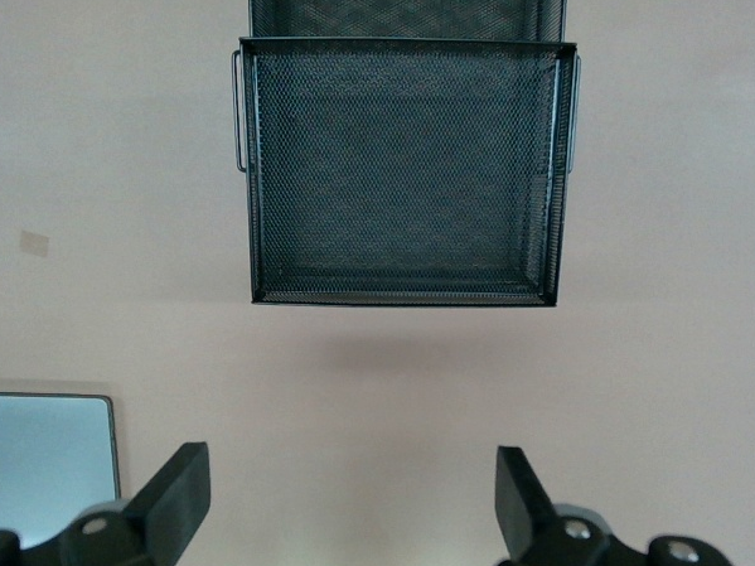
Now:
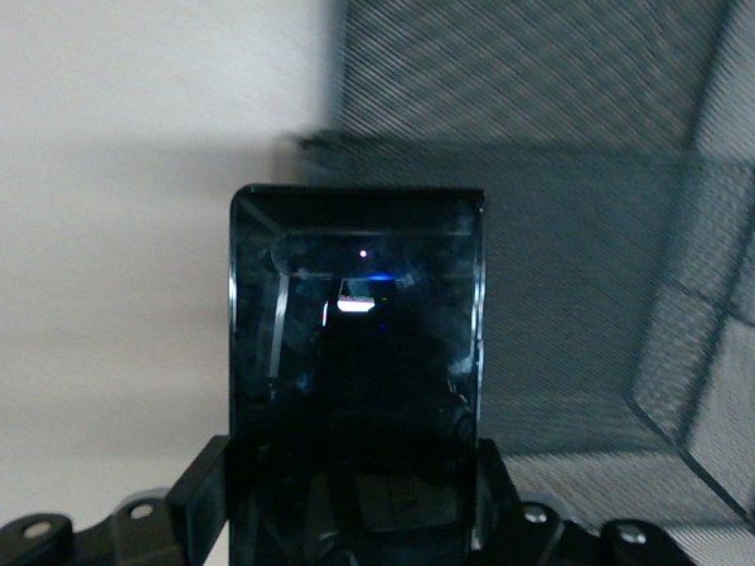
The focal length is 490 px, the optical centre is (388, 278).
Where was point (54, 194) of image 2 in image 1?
[133, 127]
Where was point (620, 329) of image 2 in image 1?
[493, 209]
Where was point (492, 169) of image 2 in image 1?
[386, 100]
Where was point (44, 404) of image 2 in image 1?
[123, 260]
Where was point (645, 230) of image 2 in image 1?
[498, 136]
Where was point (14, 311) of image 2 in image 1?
[109, 199]
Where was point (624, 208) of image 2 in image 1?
[480, 121]
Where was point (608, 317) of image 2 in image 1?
[481, 199]
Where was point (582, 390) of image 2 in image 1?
[472, 256]
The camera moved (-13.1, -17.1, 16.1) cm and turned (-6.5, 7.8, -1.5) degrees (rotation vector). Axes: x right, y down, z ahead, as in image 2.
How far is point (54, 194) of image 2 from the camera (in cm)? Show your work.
In image 1: (133, 127)
Lens distortion: small
Corrected for the turn = (133, 127) rotated by (6.5, -7.8, 1.5) degrees = (32, 38)
Parallax in y = 38 − 194 = -156 px
Pixels from centre = 38 − 278 = -240 px
Depth = (focal length × move down − pixels from centre × move ahead) ÷ parallax = (490 × (-17.1) − (-240) × 16.1) ÷ (-156) = (-8379 − (-3864)) ÷ (-156) = -4515 ÷ (-156) = 28.9 cm
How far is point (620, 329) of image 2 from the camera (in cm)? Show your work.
In image 1: (493, 209)
Lens distortion: small
Corrected for the turn = (493, 209) rotated by (6.5, -7.8, 1.5) degrees = (429, 155)
Parallax in x = 429 − 620 = -191 px
Pixels from centre = 429 − 388 = 41 px
Depth = (focal length × move right − pixels from centre × move ahead) ÷ parallax = (490 × (-13.1) − 41 × 16.1) ÷ (-191) = (-6419 − 660.1) ÷ (-191) = -7079.1 ÷ (-191) = 37.1 cm
